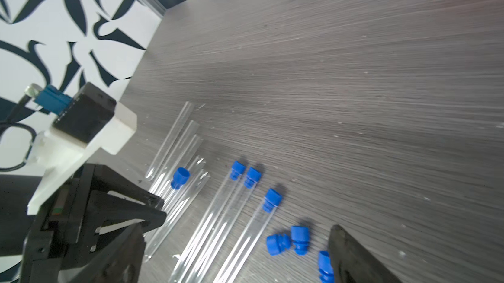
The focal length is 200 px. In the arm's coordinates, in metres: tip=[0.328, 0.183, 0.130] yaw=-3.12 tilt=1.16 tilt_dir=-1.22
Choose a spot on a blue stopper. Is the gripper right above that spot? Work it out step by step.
Blue stopper: pixel (299, 232)
Going straight down, the gripper lands at: (325, 247)
Gap right in the image ≈ -0.016 m
Gap up in the image ≈ 0.010 m
Image right, in the arm's axes = (cos(yaw), sin(yaw)) = (cos(-3.12), sin(-3.12)) = (-1.000, -0.022)
Image up, in the arm's axes = (-sin(yaw), cos(yaw)) = (0.022, -1.000)
Move = gap right · image right + gap up · image up = -0.016 · (-1.000, -0.022) + 0.010 · (0.022, -1.000) = (0.016, -0.010) m
Target = tip + move = (0.328, 0.183) + (0.016, -0.010) = (0.344, 0.173) m
Length of the move = √(0.016² + (-0.010)²) = 0.019 m
Lined up (within 0.02 m)? 0.019 < 0.02, so yes
